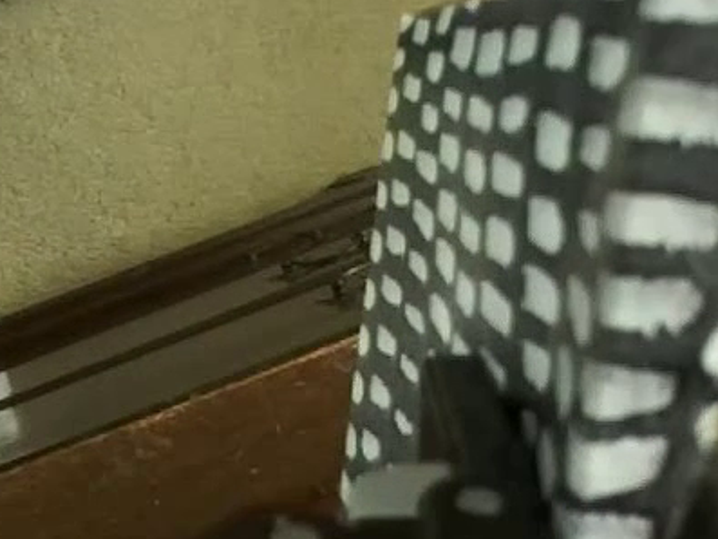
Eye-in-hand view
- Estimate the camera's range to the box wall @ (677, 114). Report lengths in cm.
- 11.6 cm
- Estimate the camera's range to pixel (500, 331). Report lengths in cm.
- 15.3 cm
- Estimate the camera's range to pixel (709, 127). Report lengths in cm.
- 11.6 cm
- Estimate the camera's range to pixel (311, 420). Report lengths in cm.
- 61.1 cm
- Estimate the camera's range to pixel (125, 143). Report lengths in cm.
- 134.7 cm
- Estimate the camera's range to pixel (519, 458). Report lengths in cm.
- 13.9 cm
